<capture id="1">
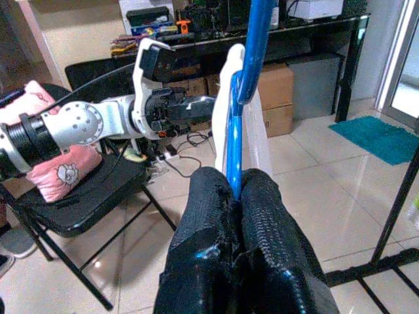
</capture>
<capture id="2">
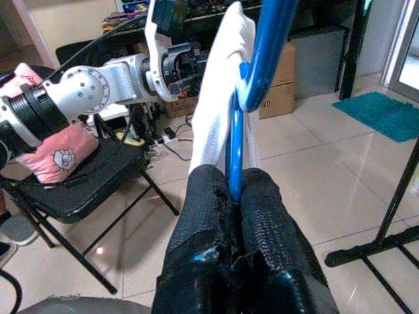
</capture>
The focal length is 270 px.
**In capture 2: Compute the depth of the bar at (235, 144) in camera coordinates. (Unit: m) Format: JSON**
{"result_m": 0.095}

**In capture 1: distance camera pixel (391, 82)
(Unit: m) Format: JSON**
{"result_m": 1.693}

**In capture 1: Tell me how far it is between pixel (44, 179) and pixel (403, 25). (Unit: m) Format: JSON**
{"result_m": 2.047}

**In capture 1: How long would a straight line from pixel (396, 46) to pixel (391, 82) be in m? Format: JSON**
{"result_m": 0.222}

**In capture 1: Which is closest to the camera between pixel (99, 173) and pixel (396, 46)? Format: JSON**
{"result": "pixel (99, 173)"}

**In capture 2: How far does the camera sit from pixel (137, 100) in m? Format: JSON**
{"result_m": 0.344}

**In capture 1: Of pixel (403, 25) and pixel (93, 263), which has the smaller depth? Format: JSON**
{"result": "pixel (93, 263)"}

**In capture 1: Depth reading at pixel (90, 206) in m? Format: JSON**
{"result_m": 0.874}

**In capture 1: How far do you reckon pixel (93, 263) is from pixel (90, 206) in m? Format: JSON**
{"result_m": 0.408}

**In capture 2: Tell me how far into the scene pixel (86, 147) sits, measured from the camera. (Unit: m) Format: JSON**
{"result_m": 0.981}

